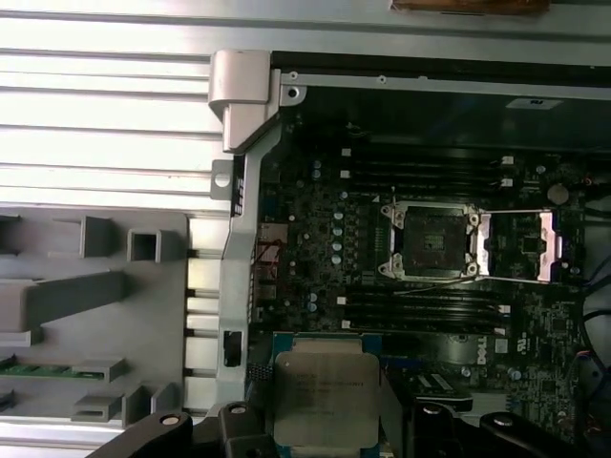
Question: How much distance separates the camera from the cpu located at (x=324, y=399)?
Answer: 6.0 inches

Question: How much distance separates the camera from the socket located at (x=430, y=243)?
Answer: 14.0 inches

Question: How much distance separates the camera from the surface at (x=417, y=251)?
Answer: 13.9 inches

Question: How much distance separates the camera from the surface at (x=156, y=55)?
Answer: 15.2 inches

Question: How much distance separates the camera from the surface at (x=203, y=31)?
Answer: 15.2 inches

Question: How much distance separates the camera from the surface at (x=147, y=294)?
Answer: 14.7 inches

